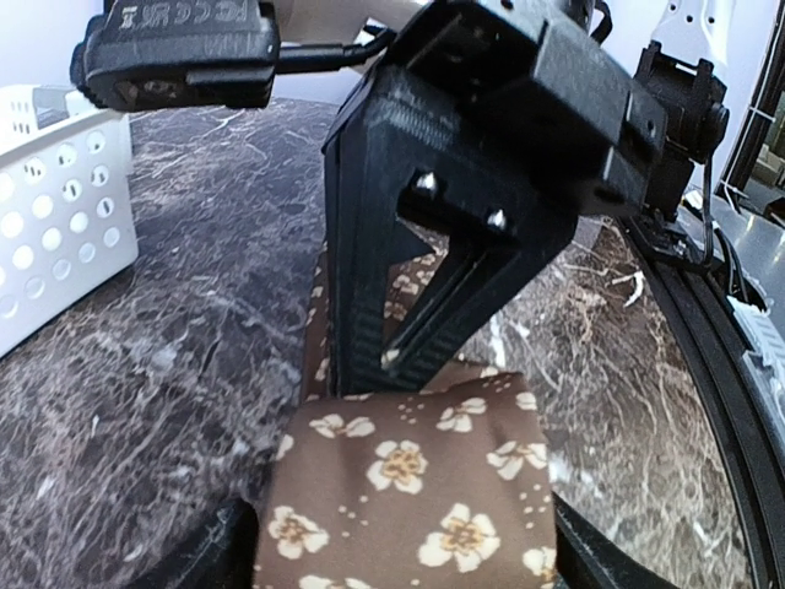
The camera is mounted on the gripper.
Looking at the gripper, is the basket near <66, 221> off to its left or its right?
Should be left.
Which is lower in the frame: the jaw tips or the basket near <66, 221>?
In the frame, the jaw tips appear lower than the basket near <66, 221>.
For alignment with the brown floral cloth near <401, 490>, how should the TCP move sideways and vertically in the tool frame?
You'd go 0.001 metres right and 0.027 metres up.
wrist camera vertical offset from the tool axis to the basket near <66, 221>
The basket near <66, 221> is 0.059 metres up.
